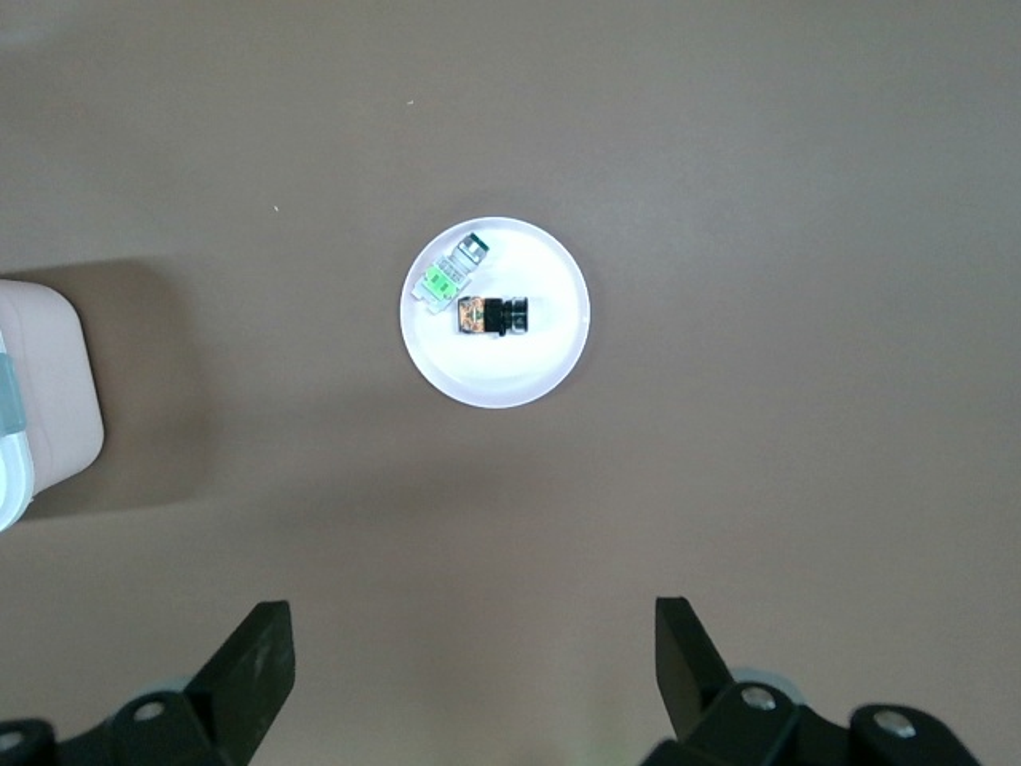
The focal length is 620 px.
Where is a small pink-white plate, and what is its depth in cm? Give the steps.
Position in the image: (496, 377)
Endpoints: (399, 312), (589, 312)
Span in pixels = 589 - 399 = 190 px
Real span ≈ 18.5 cm
Depth = focal length · real span / span in pixels = 620 · 18.5 / 190 = 60.4 cm
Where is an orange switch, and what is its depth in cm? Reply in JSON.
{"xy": [493, 316], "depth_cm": 59.1}
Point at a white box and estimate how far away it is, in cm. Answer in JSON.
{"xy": [42, 383], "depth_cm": 54.1}
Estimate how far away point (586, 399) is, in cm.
62.7
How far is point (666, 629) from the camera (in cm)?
13.9
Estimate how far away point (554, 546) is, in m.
0.65
